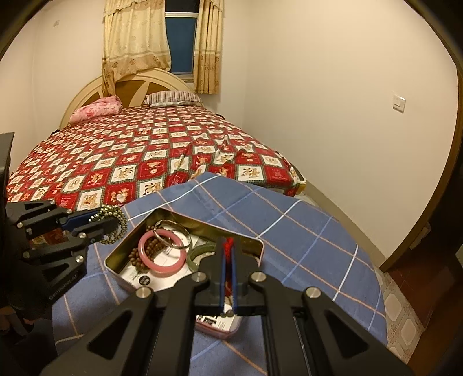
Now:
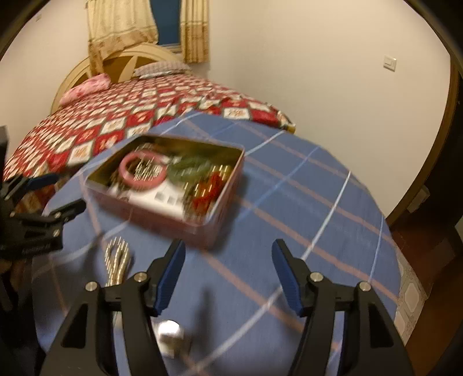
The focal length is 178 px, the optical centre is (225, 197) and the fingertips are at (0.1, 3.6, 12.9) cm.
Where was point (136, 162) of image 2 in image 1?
[154, 240]
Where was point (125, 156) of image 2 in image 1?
[143, 235]
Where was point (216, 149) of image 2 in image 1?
[235, 236]
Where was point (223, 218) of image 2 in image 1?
[243, 318]
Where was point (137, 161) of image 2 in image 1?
[155, 239]
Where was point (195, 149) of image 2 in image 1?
[213, 231]
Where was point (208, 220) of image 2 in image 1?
[234, 331]
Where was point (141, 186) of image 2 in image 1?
[161, 271]
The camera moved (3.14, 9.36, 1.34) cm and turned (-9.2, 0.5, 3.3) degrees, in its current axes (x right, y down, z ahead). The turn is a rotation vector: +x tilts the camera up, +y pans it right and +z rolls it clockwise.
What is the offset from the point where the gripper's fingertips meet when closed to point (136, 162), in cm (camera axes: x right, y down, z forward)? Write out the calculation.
In image 1: (154, 240)
Lens distortion: too large to triangulate
Estimated depth: about 26.7 cm
Right of the camera: about -15.0 cm
Down from the camera: about -5.8 cm
From the fingertips = (right, down, depth) - fingertips = (-15.0, -5.8, 26.7) - (0.1, 3.6, 12.9) = (-15.1, -9.4, 13.8) cm
Between the fingers? no
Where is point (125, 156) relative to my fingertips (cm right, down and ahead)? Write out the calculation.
In image 1: (143, 235)
Lens distortion: too large to triangulate
Estimated depth: about 25.6 cm
Right of the camera: about -16.7 cm
Down from the camera: about -6.8 cm
From the fingertips = (right, down, depth) - fingertips = (-16.7, -6.8, 25.6) - (0.1, 3.6, 12.9) = (-16.8, -10.4, 12.7) cm
Between the fingers? no
